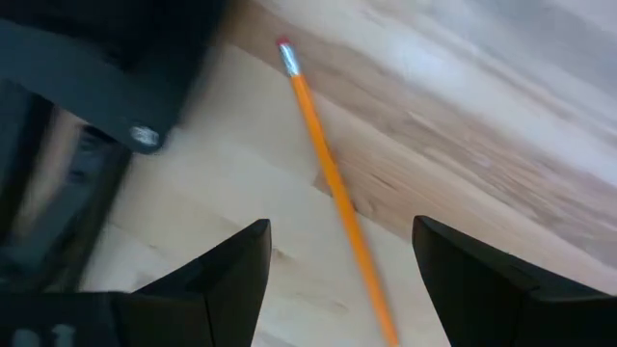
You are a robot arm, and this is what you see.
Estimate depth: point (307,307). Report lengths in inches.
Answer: Maybe 7.5 in.
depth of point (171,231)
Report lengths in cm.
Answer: I'd say 19.3 cm.
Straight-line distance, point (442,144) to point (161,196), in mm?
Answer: Close to 163 mm.
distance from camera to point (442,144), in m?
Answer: Estimated at 0.161 m.
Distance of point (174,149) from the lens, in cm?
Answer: Around 18.1 cm.
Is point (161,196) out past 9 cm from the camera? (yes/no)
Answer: Yes
